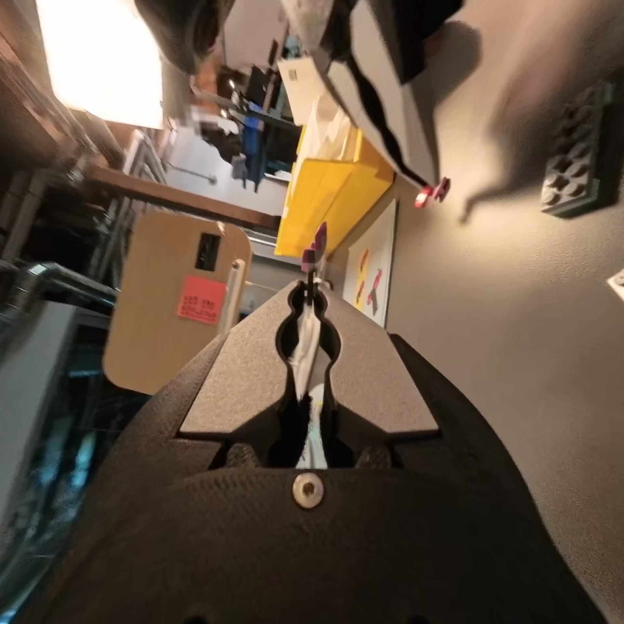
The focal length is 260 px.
<question>Is the surface at (26, 465) nearer to the camera than the surface at (553, 496), or the other way round?</question>
<answer>the surface at (553, 496)</answer>
<question>need distance the surface at (240, 389) to the surface at (554, 262)
Report lengths in cm.</question>
<answer>around 13.5 centimeters</answer>
<question>Depth-wise, which is further back, the surface at (240, 389) or the surface at (44, 281)?</question>
<answer>the surface at (44, 281)</answer>
<question>Can you tell how far the surface at (608, 467) is from the camera? Report lengths in cm.</question>
<answer>around 8.2 centimeters</answer>
<question>Depth of the surface at (554, 262) from the viewer? Report lengths in cm.</question>
<answer>around 11.1 centimeters</answer>
